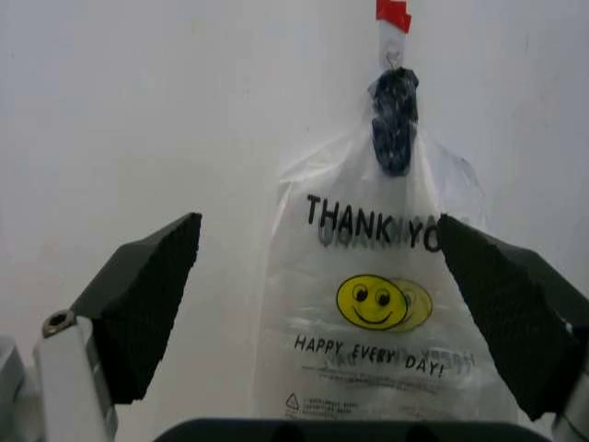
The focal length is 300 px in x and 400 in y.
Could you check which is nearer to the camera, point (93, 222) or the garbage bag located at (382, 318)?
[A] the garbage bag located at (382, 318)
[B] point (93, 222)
B
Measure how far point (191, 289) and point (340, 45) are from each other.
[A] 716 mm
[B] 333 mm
B
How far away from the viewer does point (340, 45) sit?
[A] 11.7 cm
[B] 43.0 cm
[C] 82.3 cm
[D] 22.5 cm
B
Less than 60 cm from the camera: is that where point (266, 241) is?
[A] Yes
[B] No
A
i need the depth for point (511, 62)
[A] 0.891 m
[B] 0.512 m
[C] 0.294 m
B
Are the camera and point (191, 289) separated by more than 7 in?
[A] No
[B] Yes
B
